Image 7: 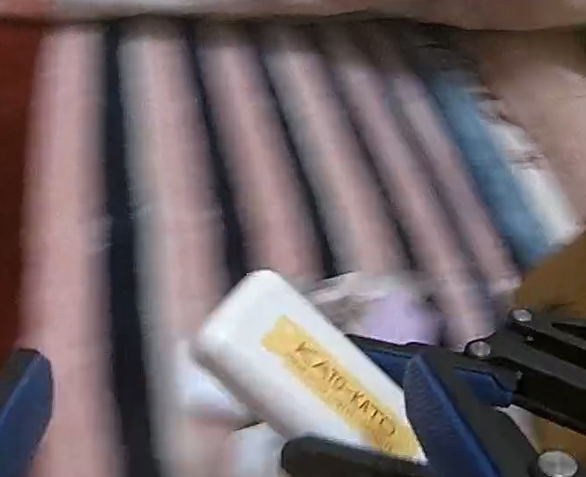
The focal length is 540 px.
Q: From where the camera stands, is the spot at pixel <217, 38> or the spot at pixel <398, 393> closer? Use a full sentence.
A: Of the spot at pixel <217, 38> and the spot at pixel <398, 393>, the one in front from the camera's view is the spot at pixel <398, 393>.
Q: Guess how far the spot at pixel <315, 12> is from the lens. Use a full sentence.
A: The estimated depth of the spot at pixel <315, 12> from the camera is 0.480 meters.
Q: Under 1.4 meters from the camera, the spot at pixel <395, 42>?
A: Yes
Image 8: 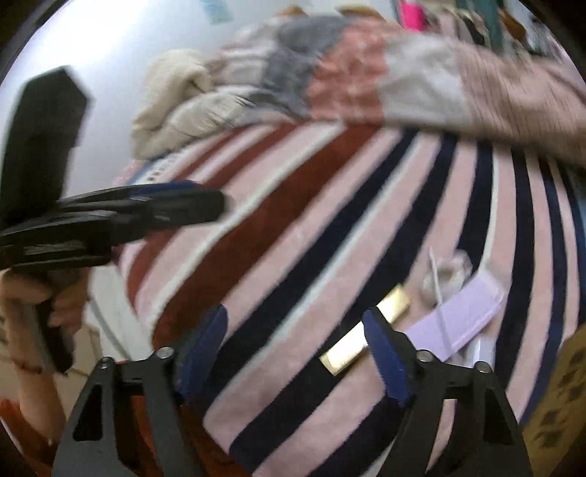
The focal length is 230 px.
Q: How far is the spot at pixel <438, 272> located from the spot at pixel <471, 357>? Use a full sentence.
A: The spot at pixel <471, 357> lies at a distance from the spot at pixel <438, 272> of about 0.077 meters.
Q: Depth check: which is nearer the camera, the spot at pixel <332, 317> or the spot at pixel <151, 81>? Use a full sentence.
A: Of the spot at pixel <332, 317> and the spot at pixel <151, 81>, the lower depth value goes to the spot at pixel <332, 317>.
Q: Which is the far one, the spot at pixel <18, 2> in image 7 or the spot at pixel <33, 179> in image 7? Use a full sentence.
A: Seen from the camera, of the spot at pixel <18, 2> in image 7 and the spot at pixel <33, 179> in image 7 the further one is the spot at pixel <18, 2> in image 7.
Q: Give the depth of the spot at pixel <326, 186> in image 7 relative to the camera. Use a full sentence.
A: The depth of the spot at pixel <326, 186> in image 7 is 0.397 meters.
